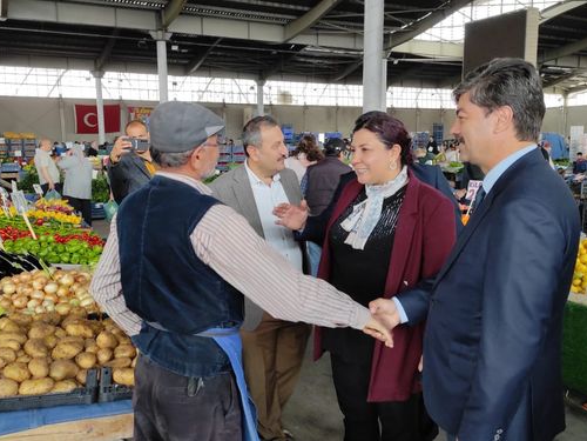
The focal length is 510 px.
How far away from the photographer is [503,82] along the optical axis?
1.24m

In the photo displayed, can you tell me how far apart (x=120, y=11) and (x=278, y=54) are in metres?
8.63

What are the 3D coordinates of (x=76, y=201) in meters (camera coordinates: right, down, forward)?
(-3.49, -0.30, 8.21)

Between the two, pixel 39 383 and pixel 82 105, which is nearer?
pixel 39 383

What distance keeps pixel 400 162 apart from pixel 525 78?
0.82 meters

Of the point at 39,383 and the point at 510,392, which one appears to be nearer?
the point at 510,392

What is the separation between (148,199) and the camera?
135cm

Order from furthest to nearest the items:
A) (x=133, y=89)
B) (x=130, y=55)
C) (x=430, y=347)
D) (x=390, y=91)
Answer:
(x=390, y=91)
(x=133, y=89)
(x=130, y=55)
(x=430, y=347)

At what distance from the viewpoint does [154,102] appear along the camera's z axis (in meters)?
26.9

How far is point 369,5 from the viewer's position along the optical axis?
8.33m

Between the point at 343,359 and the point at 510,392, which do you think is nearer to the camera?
the point at 510,392

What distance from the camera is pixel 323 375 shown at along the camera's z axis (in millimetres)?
3844

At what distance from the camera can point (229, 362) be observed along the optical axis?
1454mm

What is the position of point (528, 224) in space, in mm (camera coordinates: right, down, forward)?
(520, 8, 1151)

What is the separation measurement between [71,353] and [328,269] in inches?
43.5

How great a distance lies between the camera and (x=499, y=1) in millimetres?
19543

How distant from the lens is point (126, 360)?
206 centimetres

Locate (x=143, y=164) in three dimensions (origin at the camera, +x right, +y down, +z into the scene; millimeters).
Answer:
(-1274, -479, 4351)

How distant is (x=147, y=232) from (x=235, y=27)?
15.3 m

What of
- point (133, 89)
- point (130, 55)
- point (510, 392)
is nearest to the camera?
point (510, 392)

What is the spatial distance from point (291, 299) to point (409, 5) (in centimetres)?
1477

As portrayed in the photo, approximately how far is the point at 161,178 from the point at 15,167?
15102 millimetres

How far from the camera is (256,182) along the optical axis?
8.84ft
